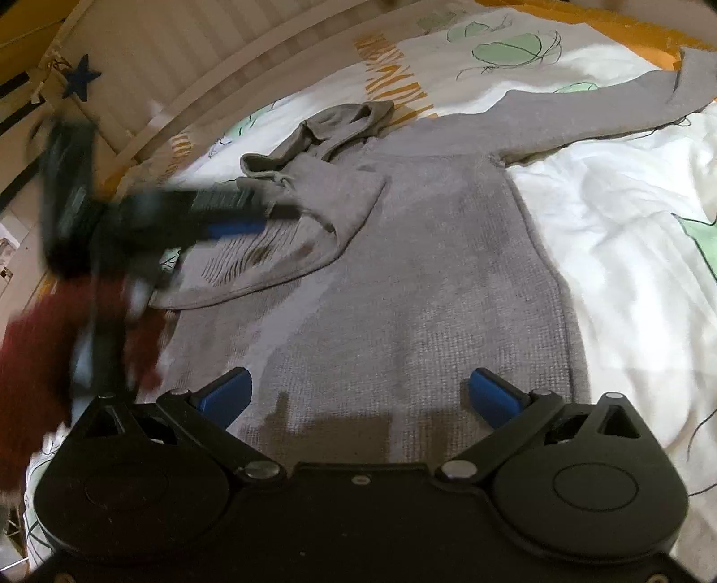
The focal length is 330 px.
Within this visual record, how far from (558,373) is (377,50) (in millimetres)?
955

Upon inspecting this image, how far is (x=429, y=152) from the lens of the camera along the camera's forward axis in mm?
307

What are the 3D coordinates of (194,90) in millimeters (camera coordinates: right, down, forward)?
(-675, -828, 1019)

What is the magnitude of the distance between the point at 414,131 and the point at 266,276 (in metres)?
0.233

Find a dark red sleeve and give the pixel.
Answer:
[40,350]

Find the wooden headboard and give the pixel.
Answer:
(188, 58)

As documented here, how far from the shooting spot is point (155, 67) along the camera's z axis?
3.042ft

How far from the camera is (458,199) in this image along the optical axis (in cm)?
24.1

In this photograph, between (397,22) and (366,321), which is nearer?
(366,321)

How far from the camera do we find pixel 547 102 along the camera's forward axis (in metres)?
0.268

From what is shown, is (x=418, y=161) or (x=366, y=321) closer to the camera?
(x=366, y=321)

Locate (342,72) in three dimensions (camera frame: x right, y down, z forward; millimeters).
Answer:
(-53, -579, 717)

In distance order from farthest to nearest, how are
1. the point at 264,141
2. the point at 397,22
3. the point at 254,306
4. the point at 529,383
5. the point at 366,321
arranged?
the point at 397,22 → the point at 264,141 → the point at 254,306 → the point at 366,321 → the point at 529,383

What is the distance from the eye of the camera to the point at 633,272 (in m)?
0.139

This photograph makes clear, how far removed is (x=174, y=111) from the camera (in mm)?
1067

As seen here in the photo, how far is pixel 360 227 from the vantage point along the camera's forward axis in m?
0.283

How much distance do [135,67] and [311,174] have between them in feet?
4.339

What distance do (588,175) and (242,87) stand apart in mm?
1284

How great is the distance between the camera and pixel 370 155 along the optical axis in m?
0.361

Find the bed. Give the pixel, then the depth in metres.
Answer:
(627, 251), 0.147 metres
